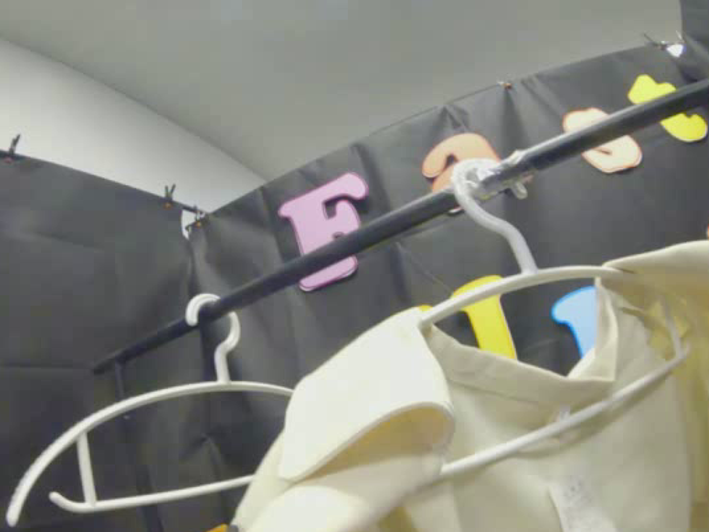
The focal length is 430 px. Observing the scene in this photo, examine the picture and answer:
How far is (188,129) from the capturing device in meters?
2.611

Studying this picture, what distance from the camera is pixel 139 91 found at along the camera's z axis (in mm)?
2212

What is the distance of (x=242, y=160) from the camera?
293.7 cm

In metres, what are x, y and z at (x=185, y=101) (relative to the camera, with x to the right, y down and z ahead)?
(-0.997, -1.238, 2.381)

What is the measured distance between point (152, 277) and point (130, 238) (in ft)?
0.532

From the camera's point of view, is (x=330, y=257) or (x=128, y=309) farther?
(x=128, y=309)

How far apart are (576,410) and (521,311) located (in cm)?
67.8

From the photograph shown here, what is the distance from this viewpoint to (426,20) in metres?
2.084

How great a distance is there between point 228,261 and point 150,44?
175.4 centimetres

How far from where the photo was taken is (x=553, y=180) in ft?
3.155

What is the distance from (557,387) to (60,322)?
96.1cm

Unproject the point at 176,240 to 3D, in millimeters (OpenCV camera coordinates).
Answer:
(-590, -108, 1329)

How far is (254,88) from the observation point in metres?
2.392

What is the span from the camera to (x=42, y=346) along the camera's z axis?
0.706 metres

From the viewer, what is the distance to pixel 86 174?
1.146m

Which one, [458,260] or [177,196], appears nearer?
[458,260]

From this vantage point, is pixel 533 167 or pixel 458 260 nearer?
pixel 533 167

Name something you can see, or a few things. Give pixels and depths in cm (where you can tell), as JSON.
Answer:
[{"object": "white hanger", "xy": [528, 277]}, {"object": "cream garment", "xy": [560, 491]}, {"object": "black rail", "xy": [401, 213], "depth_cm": 30.1}]
